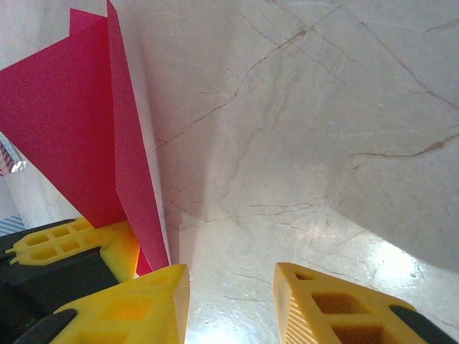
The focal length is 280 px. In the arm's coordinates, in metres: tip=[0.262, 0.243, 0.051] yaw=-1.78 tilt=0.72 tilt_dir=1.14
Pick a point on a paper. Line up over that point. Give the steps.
Paper: at (69, 115)
Going straight down, the gripper lands at: (291, 230)
Error right in the image ≈ -0.102 m
Error up in the image ≈ 0.048 m
Image right, in the arm's axes = (cos(yaw), sin(yaw)) = (cos(-1.78), sin(-1.78)) = (-0.208, -0.978)
Image up, in the arm's axes = (-sin(yaw), cos(yaw)) = (0.978, -0.208)
Move = error right × image right + error up × image up = -0.102 × (-0.208, -0.978) + 0.048 × (0.978, -0.208) = (0.068, 0.090) m
Goal = tip + move = (0.262, 0.243) + (0.068, 0.090) = (0.330, 0.333) m
Length of the move = √(0.068² + 0.090²) = 0.113 m
Lined up before the move (within 0.02 m)? 0.113 ≥ 0.02, so no
